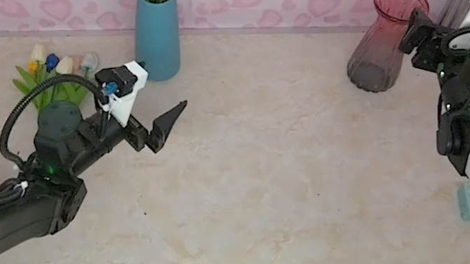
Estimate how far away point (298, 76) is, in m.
1.15
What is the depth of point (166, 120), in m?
0.76
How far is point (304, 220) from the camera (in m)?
0.94
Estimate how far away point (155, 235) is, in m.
0.92
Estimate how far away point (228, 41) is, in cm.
121.8
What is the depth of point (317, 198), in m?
0.97
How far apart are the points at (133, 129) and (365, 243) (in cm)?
48.2
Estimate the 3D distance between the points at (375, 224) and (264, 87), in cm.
34.7
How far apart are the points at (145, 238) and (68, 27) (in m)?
0.56
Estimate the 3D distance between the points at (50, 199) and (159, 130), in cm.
18.1
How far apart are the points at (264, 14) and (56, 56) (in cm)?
48.8
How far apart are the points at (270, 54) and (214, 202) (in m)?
0.40
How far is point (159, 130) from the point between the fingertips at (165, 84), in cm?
10.0
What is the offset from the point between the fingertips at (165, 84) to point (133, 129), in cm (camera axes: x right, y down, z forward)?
-4.5, 6.3, -7.9
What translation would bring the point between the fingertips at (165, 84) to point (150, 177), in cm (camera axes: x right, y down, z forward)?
-2.6, 17.7, 16.7
